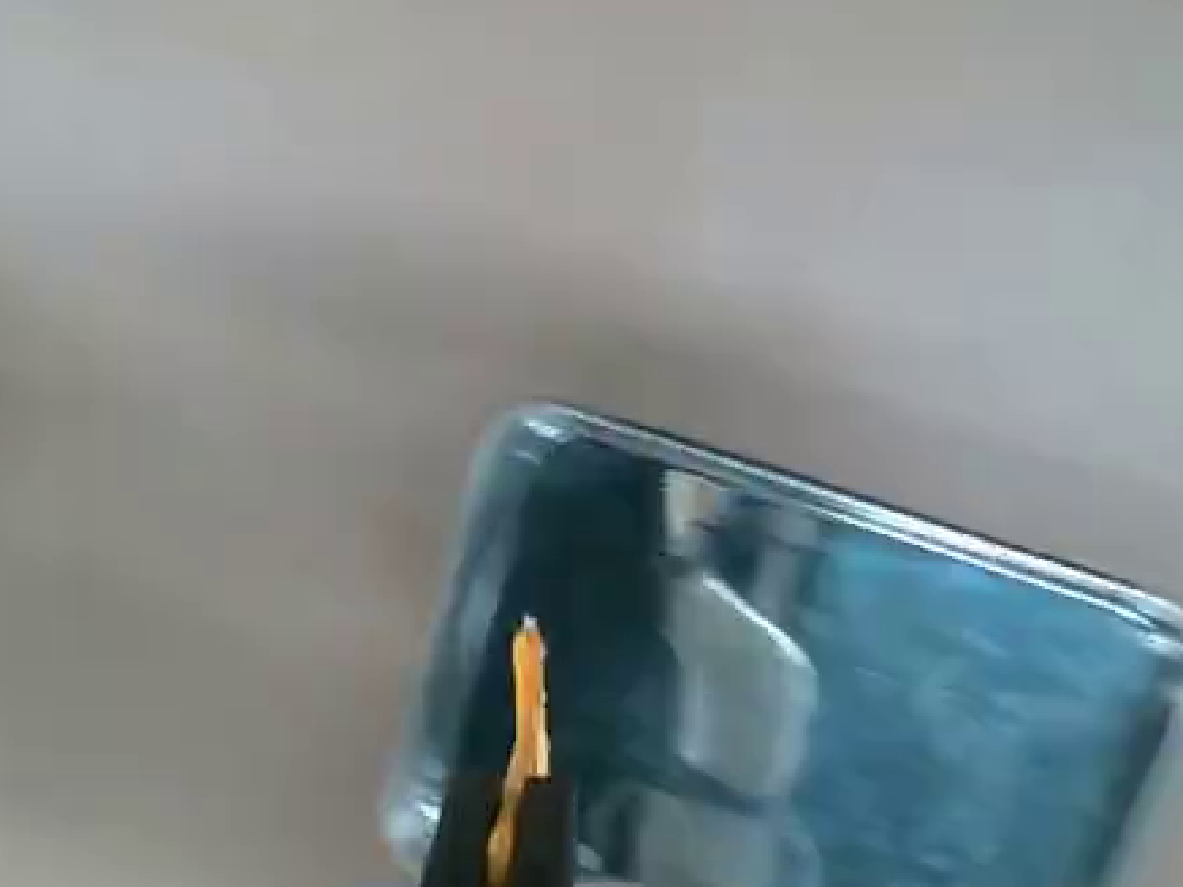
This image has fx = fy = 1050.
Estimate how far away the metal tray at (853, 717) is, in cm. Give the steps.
Actual size ≈ 27.5 cm
Edge pixels: (441, 619), (1144, 833)
Apparent size = sqrt((1144 - 441)^2 + (833 - 619)^2) = 735 px
Distance from the camera = focal length * actual size / apparent size = 1050 * 27.5 / 735 = 39.3 cm
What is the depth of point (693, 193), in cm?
39.1
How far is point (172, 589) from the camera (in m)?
0.457
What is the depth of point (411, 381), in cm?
42.2
